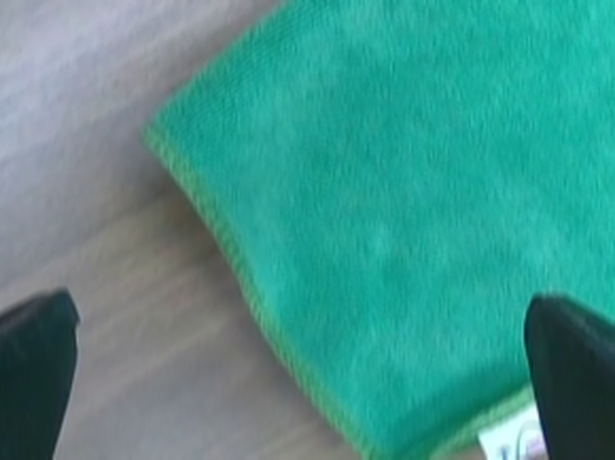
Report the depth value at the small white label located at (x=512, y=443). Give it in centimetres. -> Around 24.3 centimeters.
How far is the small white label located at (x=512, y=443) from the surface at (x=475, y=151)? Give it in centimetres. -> Around 8.7 centimeters.
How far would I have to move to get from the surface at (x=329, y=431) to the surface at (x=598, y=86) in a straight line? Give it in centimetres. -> Around 13.2 centimeters.
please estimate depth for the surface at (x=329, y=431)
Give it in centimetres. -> Around 25.6 centimeters.
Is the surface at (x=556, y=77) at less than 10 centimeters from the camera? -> No.
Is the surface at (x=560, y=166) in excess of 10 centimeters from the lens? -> Yes.
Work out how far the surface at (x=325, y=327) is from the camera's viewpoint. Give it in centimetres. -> Around 24.4 centimeters.
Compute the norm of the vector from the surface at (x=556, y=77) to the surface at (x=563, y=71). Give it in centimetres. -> Around 0.3 centimeters.
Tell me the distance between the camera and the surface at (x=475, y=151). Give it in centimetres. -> Around 24.1 centimeters.
